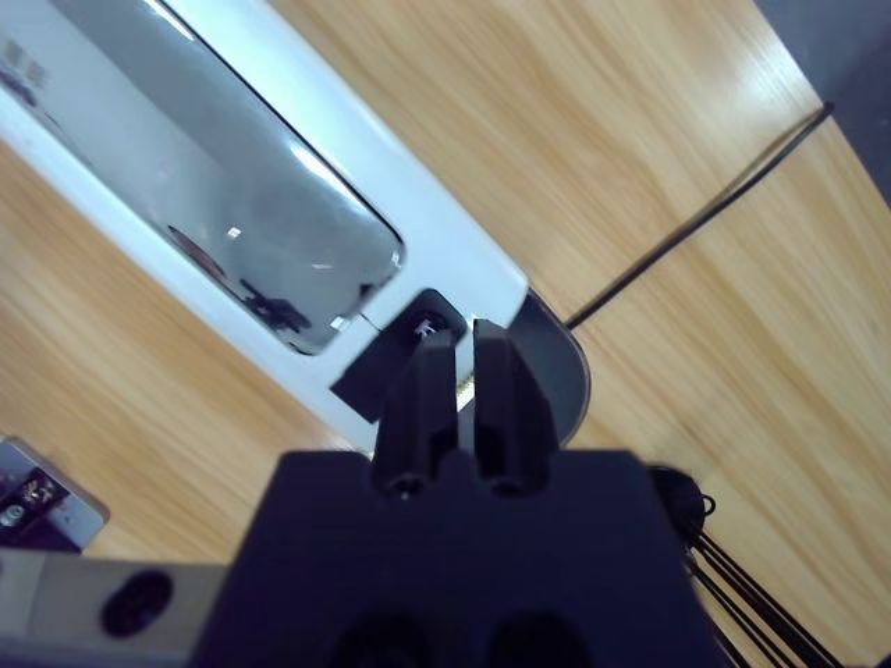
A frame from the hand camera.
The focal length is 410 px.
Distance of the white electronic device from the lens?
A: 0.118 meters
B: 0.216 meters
A
